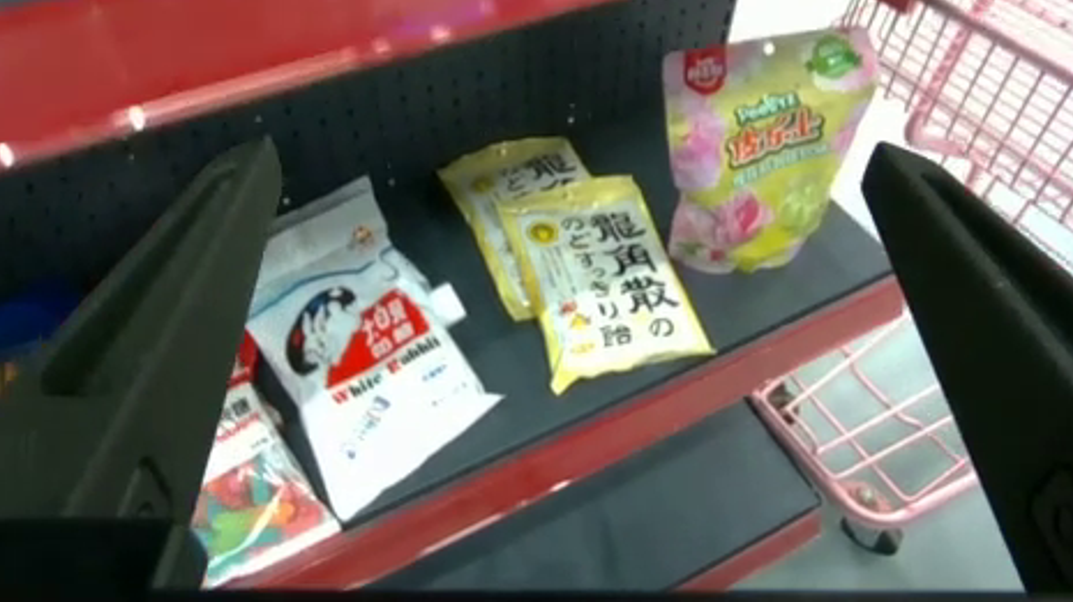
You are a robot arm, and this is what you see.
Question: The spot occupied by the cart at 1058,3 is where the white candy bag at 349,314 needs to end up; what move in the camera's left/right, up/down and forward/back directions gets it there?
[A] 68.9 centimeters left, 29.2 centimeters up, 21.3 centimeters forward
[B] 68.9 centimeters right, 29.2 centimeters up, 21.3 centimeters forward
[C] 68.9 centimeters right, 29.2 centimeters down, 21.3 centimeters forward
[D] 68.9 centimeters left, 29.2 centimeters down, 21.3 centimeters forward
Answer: B

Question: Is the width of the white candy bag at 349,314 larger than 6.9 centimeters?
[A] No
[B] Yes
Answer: B

